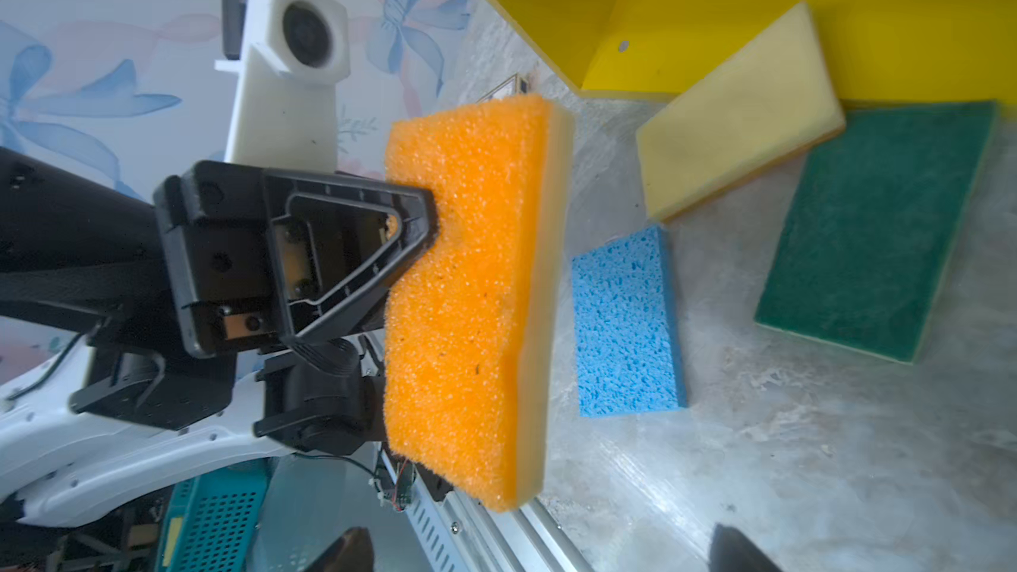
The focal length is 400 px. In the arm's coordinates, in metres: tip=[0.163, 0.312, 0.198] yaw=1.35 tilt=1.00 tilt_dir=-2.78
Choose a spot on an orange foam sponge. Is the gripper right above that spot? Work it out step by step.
Orange foam sponge: at (469, 313)
Going straight down, the gripper lands at: (746, 495)
Gap right in the picture ≈ -0.027 m
Gap up in the picture ≈ 0.062 m
Picture right, in the arm's axes = (cos(yaw), sin(yaw)) = (cos(1.35), sin(1.35)) = (0.219, 0.976)
Picture up, in the arm's axes = (-sin(yaw), cos(yaw)) = (-0.976, 0.219)
Move = gap right · picture right + gap up · picture up = -0.027 · (0.219, 0.976) + 0.062 · (-0.976, 0.219) = (-0.066, -0.013) m
Target = tip + move = (0.163, 0.312) + (-0.066, -0.013) = (0.097, 0.299) m
Distance to move = √((-0.066)² + (-0.013)²) = 0.067 m
Lined up (within 0.02 m)? 0.067 ≥ 0.02, so no
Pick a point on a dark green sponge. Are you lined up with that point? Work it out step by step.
Dark green sponge: at (889, 179)
Going straight down, the gripper lands at: (746, 495)
Gap right in the picture ≈ 0.092 m
Gap up in the picture ≈ 0.141 m
Picture right, in the arm's axes = (cos(yaw), sin(yaw)) = (cos(1.35), sin(1.35)) = (0.219, 0.976)
Picture up, in the arm's axes = (-sin(yaw), cos(yaw)) = (-0.976, 0.219)
Move = gap right · picture right + gap up · picture up = 0.092 · (0.219, 0.976) + 0.141 · (-0.976, 0.219) = (-0.117, 0.121) m
Target = tip + move = (0.163, 0.312) + (-0.117, 0.121) = (0.046, 0.433) m
Distance to move = √((-0.117)² + 0.121²) = 0.168 m
Lined up (within 0.02 m)? 0.168 ≥ 0.02, so no
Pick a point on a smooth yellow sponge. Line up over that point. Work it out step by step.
Smooth yellow sponge: at (762, 107)
Going straight down, the gripper lands at: (746, 495)
Gap right in the picture ≈ 0.050 m
Gap up in the picture ≈ 0.198 m
Picture right, in the arm's axes = (cos(yaw), sin(yaw)) = (cos(1.35), sin(1.35)) = (0.219, 0.976)
Picture up, in the arm's axes = (-sin(yaw), cos(yaw)) = (-0.976, 0.219)
Move = gap right · picture right + gap up · picture up = 0.050 · (0.219, 0.976) + 0.198 · (-0.976, 0.219) = (-0.182, 0.092) m
Target = tip + move = (0.163, 0.312) + (-0.182, 0.092) = (-0.019, 0.404) m
Distance to move = √((-0.182)² + 0.092²) = 0.204 m
Lined up before the move (within 0.02 m)? 0.204 ≥ 0.02, so no
